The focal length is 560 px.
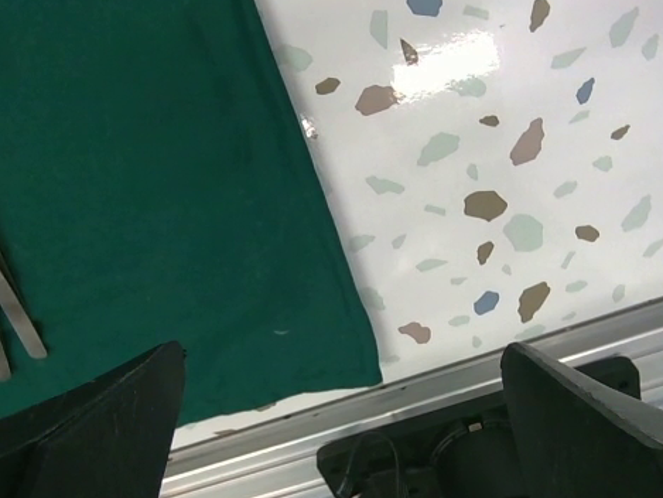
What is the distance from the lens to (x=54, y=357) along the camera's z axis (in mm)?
293

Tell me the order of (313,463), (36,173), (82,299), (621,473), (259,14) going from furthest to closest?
1. (313,463)
2. (82,299)
3. (36,173)
4. (259,14)
5. (621,473)

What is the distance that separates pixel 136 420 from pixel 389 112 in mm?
174

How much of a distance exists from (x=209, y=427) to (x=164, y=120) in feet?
0.607

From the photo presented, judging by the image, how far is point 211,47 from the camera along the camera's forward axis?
226mm

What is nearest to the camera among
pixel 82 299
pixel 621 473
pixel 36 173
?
pixel 621 473

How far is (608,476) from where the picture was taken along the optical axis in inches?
3.40

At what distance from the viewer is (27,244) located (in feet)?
0.861

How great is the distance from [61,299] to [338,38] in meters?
0.181

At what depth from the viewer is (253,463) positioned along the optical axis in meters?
0.345

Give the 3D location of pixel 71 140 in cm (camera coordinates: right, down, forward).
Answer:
(-11.0, -4.5, 24.2)

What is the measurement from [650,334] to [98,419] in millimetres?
314

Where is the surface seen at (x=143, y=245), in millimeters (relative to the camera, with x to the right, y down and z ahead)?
(-89, -1, 266)

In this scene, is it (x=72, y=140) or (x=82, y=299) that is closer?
(x=72, y=140)

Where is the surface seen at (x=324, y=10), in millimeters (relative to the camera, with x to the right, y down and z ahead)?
(-3, -93, 225)

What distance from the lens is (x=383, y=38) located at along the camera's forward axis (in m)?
0.231

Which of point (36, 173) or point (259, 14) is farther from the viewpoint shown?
point (36, 173)

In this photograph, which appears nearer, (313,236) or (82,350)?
(313,236)

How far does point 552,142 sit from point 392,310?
0.375 ft

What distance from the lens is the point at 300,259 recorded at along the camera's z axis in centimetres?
27.2

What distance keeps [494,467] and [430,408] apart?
0.051m

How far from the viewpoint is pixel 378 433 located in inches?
13.17

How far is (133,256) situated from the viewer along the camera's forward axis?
0.269m
